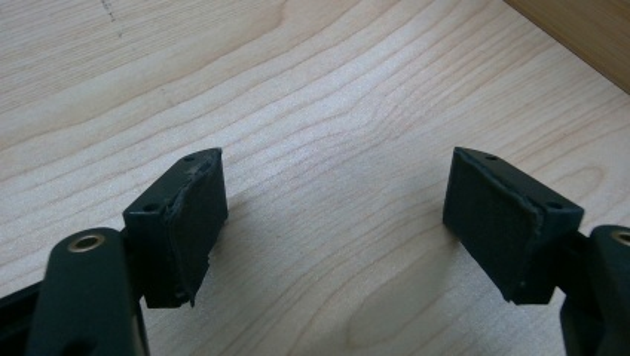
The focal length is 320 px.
Question: Camera-to-spot at pixel <592, 279> range?
1: 21.5 inches
2: 9.9 inches
3: 2.1 inches
4: 4.6 inches
Answer: 3: 2.1 inches

Question: Work out how far the spot at pixel <382, 322> is from the camera's viewpoint.
1: 2.0 inches
2: 3.5 inches
Answer: 2: 3.5 inches

Question: Need depth of the spot at pixel <568, 144> from the camera.
1: 3.1 inches
2: 4.5 inches
3: 2.2 inches
Answer: 2: 4.5 inches

Question: Estimate the extra distance from the camera to the spot at pixel <436, 113> compared with the spot at pixel <507, 226>.
1: 5.4 inches
2: 3.4 inches
3: 2.1 inches
Answer: 3: 2.1 inches

Question: Checking: how far is the spot at pixel <436, 113> from the spot at pixel <296, 220>?
1: 1.3 inches
2: 2.6 inches
3: 0.6 inches
4: 0.3 inches
Answer: 2: 2.6 inches

Question: distance camera the spot at pixel <330, 39>
1: 5.4 inches
2: 2.2 inches
3: 1.4 inches
4: 3.4 inches
Answer: 1: 5.4 inches

Question: Could you estimate how far the spot at pixel <296, 220> is from the camera?
1: 2.4 inches
2: 1.4 inches
3: 4.0 inches
Answer: 3: 4.0 inches

Question: What is the true 3D distance from the spot at pixel <330, 39> to the spot at pixel <382, 322>?
1: 4.3 inches
2: 6.9 inches
Answer: 1: 4.3 inches

